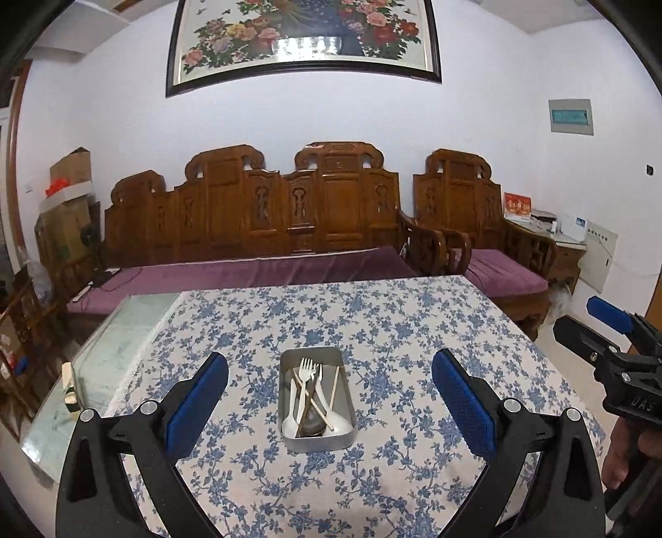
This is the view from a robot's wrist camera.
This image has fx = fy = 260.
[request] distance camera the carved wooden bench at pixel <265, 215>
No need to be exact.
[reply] 56 inches
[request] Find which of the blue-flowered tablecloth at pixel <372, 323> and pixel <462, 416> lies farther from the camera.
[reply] the blue-flowered tablecloth at pixel <372, 323>
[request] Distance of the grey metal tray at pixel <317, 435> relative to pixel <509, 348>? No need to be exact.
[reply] 20 inches
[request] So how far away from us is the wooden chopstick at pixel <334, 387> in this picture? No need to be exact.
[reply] 18 inches
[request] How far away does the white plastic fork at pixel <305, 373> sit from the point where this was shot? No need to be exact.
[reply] 19 inches
